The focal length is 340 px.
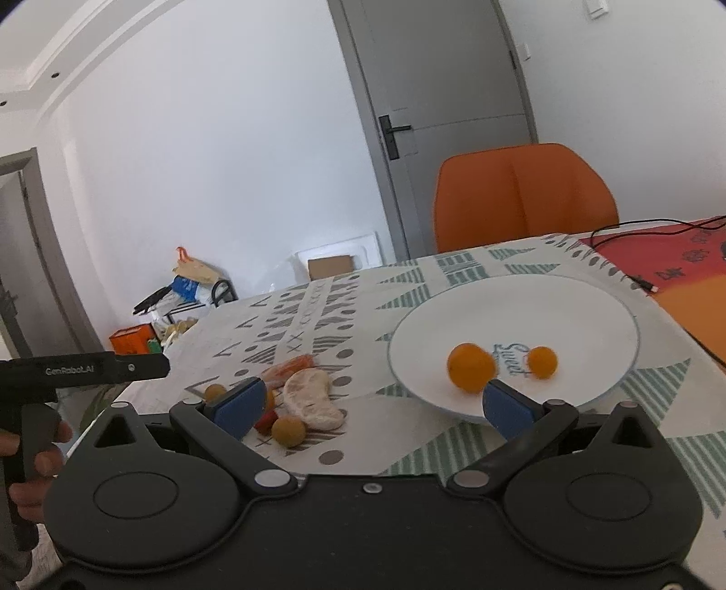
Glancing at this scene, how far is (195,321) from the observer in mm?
1839

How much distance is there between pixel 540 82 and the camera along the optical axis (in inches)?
47.31

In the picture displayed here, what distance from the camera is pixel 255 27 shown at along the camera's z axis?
1320 mm

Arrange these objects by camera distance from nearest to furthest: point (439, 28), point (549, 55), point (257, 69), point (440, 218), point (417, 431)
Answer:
point (417, 431)
point (440, 218)
point (549, 55)
point (439, 28)
point (257, 69)

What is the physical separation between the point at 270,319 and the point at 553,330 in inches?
15.30

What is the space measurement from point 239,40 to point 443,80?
1146 mm

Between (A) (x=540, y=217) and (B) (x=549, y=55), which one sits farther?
(B) (x=549, y=55)

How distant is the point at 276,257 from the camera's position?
186.0 centimetres

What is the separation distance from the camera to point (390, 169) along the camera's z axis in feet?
5.32

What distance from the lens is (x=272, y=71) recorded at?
143.9 cm

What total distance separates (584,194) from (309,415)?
0.78 meters

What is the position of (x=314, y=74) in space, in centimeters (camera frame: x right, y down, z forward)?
(-30.4, -115.7, 144.2)

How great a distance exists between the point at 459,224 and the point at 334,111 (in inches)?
46.42

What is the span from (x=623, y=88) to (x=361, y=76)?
122.1cm

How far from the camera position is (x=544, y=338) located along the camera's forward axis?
0.28 meters

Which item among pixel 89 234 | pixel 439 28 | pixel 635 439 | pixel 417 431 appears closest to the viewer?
pixel 635 439

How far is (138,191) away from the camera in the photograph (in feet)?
5.66

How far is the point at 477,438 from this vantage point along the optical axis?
210 mm

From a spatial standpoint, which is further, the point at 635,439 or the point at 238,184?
the point at 238,184

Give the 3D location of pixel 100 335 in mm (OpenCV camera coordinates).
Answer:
(-2155, 275, 2028)

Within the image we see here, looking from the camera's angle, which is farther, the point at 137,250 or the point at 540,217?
the point at 137,250

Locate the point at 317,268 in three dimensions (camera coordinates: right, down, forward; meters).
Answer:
(-0.304, -0.173, 1.822)

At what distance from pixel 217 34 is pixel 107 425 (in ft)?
7.10
